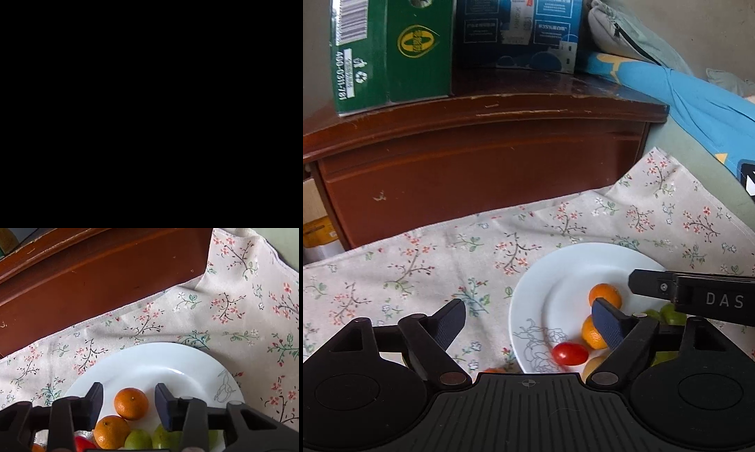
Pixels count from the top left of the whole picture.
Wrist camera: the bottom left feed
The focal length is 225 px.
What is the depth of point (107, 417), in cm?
20.2
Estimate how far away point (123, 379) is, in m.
0.259
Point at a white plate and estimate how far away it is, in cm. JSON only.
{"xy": [151, 368], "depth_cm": 25.4}
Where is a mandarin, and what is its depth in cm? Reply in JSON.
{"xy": [131, 403], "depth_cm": 20.7}
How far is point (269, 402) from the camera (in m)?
0.178
